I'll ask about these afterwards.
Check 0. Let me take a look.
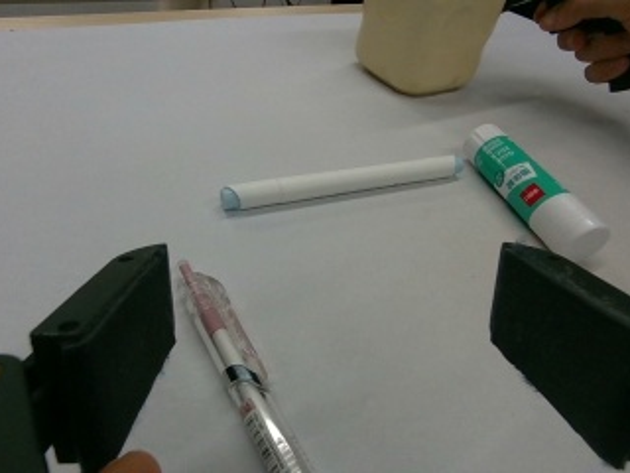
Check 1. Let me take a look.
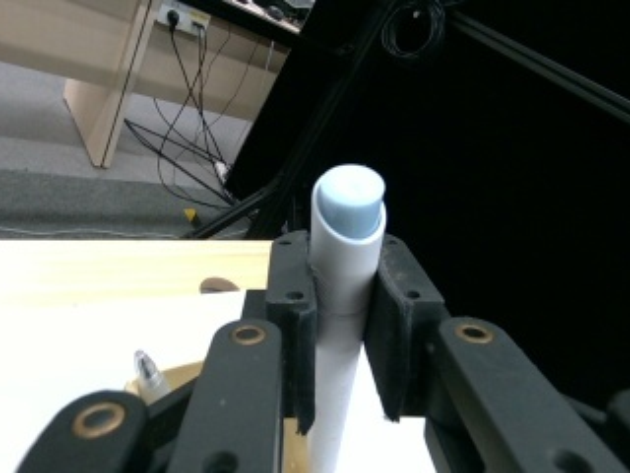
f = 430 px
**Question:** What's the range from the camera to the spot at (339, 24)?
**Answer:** 51.5 inches

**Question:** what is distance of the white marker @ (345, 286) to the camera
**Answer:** 3.6 inches

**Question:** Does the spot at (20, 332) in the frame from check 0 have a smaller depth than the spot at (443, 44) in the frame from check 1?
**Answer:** yes

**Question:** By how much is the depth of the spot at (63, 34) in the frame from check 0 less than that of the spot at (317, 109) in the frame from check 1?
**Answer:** 39.4 inches

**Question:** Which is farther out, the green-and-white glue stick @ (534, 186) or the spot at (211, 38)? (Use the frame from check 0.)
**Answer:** the spot at (211, 38)

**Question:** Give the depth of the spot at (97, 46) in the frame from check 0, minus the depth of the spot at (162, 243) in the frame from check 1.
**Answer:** -5.2 inches

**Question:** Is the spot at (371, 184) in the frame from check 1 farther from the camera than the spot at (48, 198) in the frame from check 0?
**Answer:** no

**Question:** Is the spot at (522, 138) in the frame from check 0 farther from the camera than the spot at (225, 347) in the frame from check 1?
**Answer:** yes

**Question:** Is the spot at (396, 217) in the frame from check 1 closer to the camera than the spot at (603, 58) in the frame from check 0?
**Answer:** no

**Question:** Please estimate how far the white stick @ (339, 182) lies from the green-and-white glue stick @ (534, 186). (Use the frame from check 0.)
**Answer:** 4.1 inches

